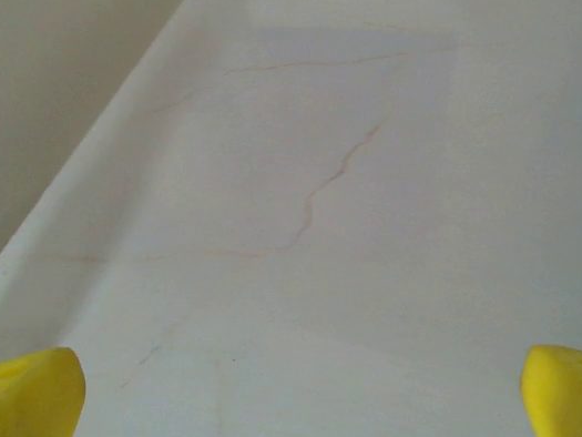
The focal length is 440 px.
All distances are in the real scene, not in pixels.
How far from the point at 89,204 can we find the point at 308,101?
16.0cm

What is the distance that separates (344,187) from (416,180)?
1.60 inches

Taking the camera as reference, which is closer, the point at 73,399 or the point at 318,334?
the point at 73,399

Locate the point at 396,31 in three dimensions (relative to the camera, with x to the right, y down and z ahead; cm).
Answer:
(7.8, -13.9, 31.8)

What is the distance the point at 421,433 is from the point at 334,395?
39 millimetres

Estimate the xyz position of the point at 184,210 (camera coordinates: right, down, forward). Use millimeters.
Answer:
(-64, -5, 264)

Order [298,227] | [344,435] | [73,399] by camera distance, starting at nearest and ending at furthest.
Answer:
[73,399]
[344,435]
[298,227]

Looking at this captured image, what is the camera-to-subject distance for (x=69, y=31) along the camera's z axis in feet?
1.103

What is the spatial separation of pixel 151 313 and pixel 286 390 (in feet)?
0.276

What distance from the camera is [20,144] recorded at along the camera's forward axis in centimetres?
31.2

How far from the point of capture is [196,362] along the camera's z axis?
0.699ft

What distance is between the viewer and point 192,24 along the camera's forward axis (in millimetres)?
372

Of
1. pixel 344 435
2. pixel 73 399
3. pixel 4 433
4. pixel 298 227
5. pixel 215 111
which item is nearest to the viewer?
pixel 4 433

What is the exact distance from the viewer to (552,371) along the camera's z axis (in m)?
0.084

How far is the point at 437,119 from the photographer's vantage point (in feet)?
0.871

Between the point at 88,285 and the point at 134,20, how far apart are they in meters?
0.267

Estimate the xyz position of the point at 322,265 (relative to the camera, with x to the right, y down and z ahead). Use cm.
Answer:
(1.6, 2.4, 22.7)

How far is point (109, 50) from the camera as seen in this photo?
373 mm

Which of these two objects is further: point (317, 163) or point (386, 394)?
point (317, 163)

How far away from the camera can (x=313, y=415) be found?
0.624ft

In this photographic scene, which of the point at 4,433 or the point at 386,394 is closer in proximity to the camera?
the point at 4,433

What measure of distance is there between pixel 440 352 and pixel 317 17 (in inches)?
10.69

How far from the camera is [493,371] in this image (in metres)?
0.185
